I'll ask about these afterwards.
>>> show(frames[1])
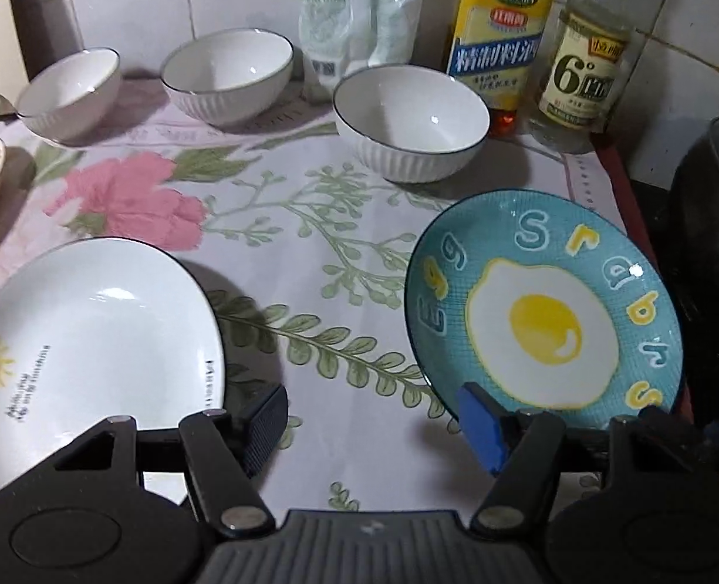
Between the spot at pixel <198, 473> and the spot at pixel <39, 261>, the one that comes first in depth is the spot at pixel <198, 473>.
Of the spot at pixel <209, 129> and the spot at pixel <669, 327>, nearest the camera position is the spot at pixel <669, 327>.
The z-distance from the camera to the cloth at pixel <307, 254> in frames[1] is 0.295 meters.
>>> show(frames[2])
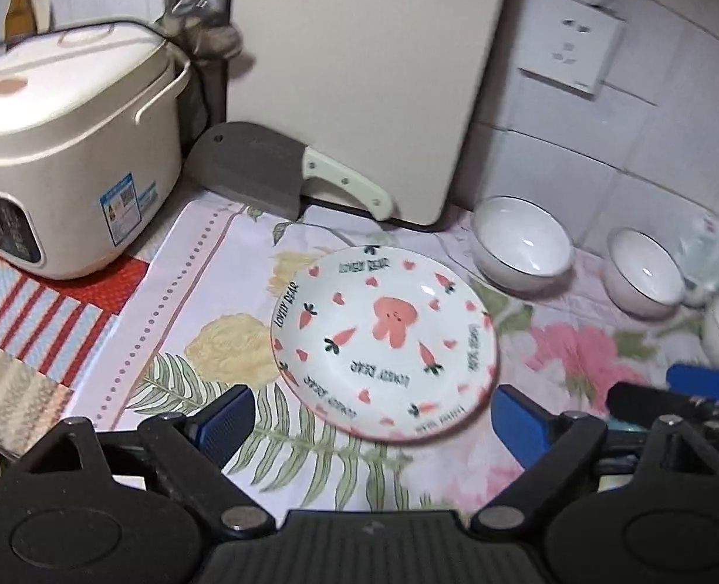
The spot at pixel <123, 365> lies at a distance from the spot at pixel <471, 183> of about 0.430 meters.
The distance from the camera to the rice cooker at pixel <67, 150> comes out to 0.282 meters.
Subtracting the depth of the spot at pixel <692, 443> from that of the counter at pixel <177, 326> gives 0.313 meters.
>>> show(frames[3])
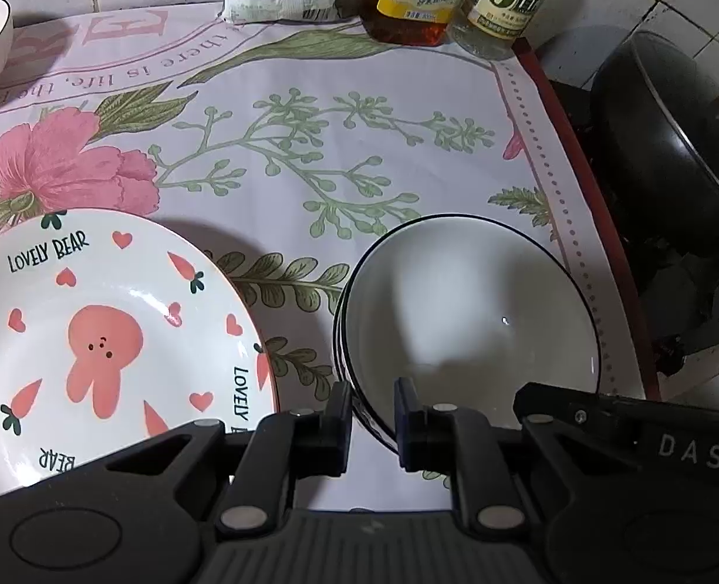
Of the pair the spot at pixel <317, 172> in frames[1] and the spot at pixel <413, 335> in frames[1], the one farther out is the spot at pixel <317, 172> in frames[1].
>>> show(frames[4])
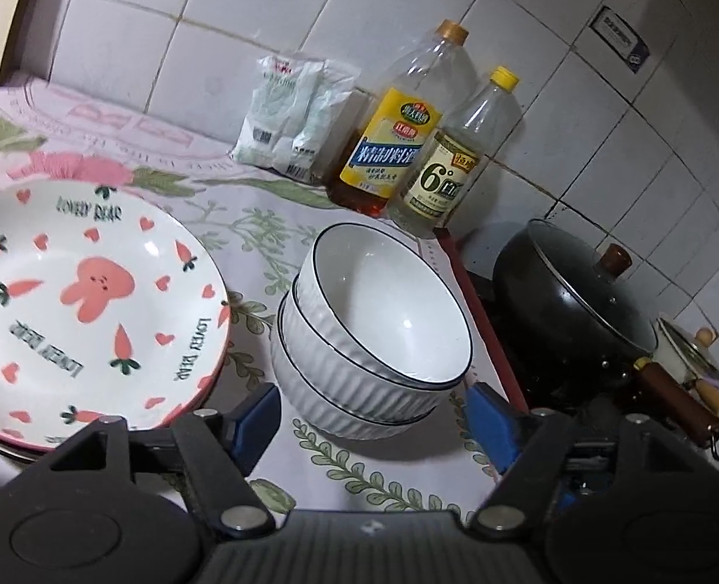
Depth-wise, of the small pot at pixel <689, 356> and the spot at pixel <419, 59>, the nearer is the spot at pixel <419, 59>.
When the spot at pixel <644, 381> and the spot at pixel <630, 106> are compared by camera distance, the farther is the spot at pixel <630, 106>.
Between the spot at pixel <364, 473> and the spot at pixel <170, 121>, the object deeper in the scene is the spot at pixel <170, 121>.
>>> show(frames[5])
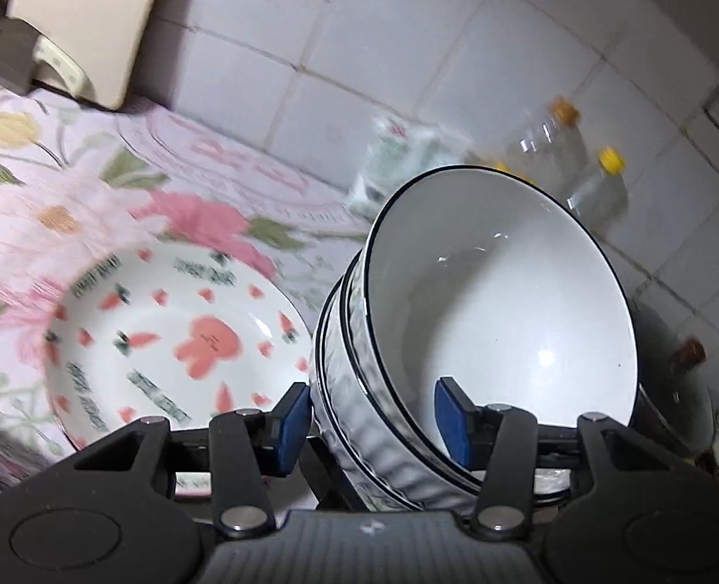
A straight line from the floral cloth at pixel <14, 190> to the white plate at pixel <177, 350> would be 0.272 meters long.
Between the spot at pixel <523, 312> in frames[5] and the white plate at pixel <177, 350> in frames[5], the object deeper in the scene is the white plate at pixel <177, 350> in frames[5].
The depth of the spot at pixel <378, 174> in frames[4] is 0.510 meters.
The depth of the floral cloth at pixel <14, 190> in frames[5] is 0.344 meters.
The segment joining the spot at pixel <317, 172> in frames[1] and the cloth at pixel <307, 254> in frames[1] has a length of 0.079 meters.
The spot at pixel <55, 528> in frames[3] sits 0.048 meters from the camera.
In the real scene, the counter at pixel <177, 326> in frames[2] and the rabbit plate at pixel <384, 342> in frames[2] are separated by 0.193 meters, point to point.
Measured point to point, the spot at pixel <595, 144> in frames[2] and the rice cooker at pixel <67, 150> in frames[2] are 0.524 meters apart.
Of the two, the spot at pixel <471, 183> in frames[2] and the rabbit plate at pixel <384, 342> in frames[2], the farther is the spot at pixel <471, 183> in frames[2].
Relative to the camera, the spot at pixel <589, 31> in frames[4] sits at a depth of 0.453 meters.
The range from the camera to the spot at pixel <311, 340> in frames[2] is 0.388 meters.
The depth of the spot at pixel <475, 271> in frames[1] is 0.288 meters.
